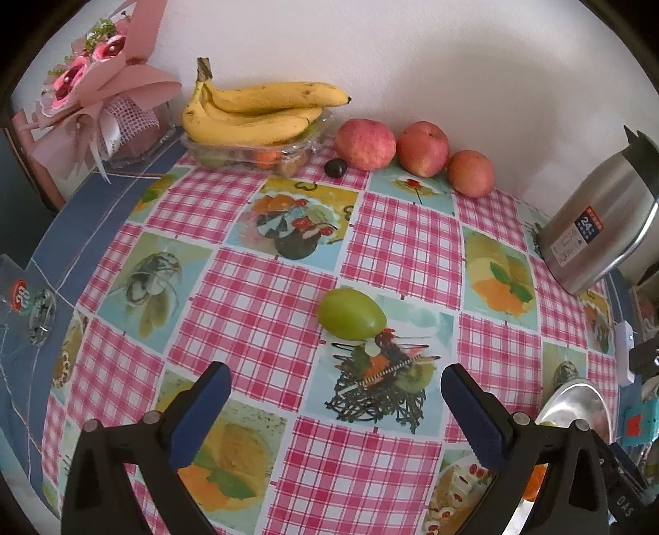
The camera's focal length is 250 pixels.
The width across the green fruit seen at (346, 311) works out to 4.8 cm.
Between the green fruit seen at (346, 311) and the small dark fruit seen at (337, 166), the one lying at greater depth is the small dark fruit.
